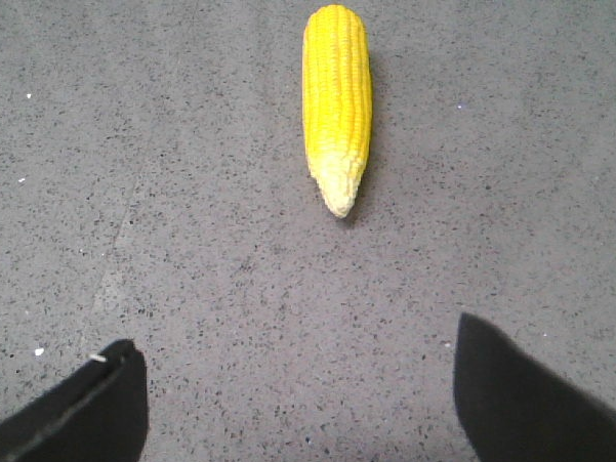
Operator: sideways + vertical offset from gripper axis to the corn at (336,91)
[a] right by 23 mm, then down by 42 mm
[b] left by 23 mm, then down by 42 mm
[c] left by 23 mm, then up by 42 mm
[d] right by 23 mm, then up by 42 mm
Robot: [d]
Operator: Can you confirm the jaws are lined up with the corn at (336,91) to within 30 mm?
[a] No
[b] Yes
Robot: [a]
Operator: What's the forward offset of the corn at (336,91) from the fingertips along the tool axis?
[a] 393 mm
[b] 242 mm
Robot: [b]
